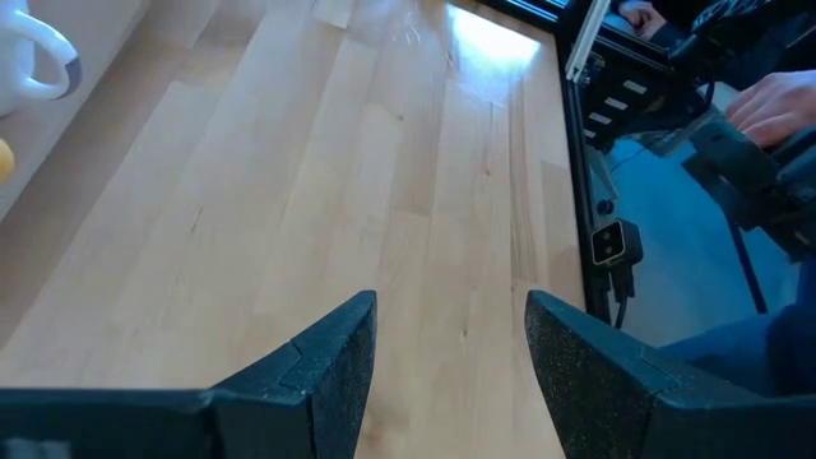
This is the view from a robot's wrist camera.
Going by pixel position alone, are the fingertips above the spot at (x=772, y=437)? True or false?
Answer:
True.
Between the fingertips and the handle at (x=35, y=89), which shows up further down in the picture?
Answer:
The fingertips are further down in the picture.
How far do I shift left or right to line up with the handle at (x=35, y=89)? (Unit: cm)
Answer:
Roughly 25.7 cm to the left.
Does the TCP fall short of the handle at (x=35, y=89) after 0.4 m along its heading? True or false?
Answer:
false
